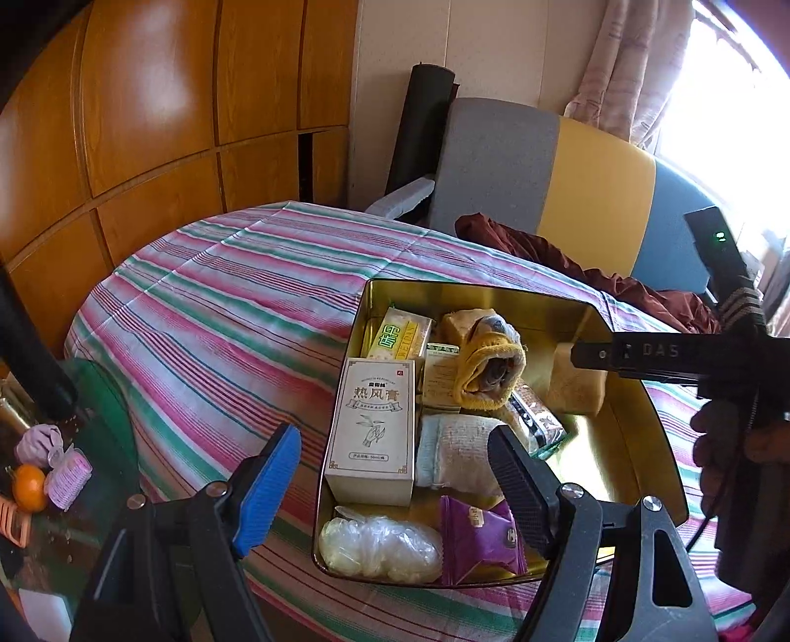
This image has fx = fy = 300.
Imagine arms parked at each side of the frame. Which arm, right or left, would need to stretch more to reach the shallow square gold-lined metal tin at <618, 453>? left
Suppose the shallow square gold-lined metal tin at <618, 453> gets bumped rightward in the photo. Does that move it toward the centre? no
